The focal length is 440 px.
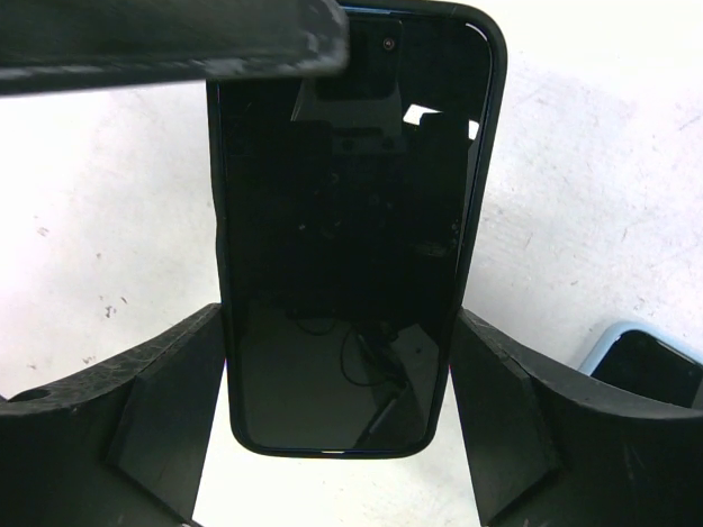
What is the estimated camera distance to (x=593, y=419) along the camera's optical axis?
2.50 inches

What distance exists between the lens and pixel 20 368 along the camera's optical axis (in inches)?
13.52

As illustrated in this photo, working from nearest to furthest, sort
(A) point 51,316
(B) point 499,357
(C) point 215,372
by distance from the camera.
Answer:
(B) point 499,357 → (C) point 215,372 → (A) point 51,316

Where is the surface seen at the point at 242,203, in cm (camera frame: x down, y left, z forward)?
(-1.6, 3.0, 12.1)

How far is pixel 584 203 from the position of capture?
0.844 ft

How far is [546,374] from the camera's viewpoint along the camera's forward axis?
88mm

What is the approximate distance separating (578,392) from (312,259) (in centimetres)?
7.7

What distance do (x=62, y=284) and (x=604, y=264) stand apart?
375mm

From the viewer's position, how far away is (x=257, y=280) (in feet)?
0.43

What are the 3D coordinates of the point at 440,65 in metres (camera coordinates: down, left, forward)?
(-0.049, -0.022, 0.109)

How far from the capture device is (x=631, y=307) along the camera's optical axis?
25.5cm

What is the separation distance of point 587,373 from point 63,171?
38.2cm

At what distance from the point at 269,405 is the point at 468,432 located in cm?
6.7

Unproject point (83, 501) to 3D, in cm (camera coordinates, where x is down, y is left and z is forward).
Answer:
(3.7, 4.1, 6.7)

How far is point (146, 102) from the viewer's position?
311 mm

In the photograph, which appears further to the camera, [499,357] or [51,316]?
[51,316]

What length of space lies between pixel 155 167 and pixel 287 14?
0.850ft

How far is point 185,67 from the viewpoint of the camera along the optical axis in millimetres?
80

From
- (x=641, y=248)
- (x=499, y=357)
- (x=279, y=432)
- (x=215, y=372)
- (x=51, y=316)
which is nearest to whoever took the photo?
(x=499, y=357)

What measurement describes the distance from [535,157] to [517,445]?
0.21m

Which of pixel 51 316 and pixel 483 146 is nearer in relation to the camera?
pixel 483 146

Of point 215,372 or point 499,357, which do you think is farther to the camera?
point 215,372

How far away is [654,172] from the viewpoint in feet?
0.82
